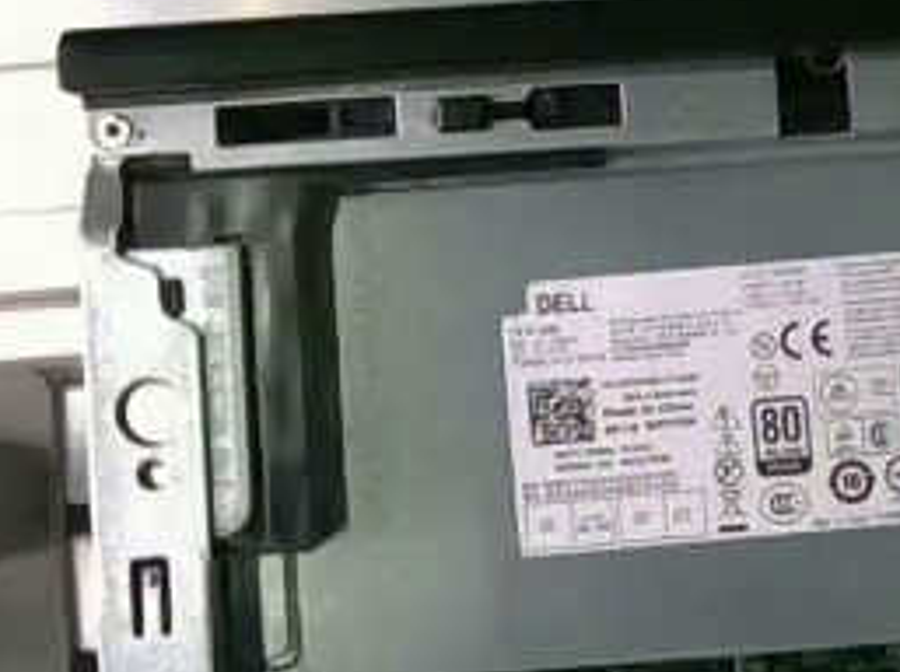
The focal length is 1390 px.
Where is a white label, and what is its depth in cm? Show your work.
Pixel: (747, 400)
Edge pixels: (745, 268), (766, 533)
Apparent size = √((766 - 745)² + (533 - 268)²) = 266 px
True size ≈ 4.1 cm
Distance from the camera = focal length · true size / apparent size = 1390 · 4.1 / 266 = 21.4 cm
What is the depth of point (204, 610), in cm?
19.7
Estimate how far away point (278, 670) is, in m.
0.21
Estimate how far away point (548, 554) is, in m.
0.21
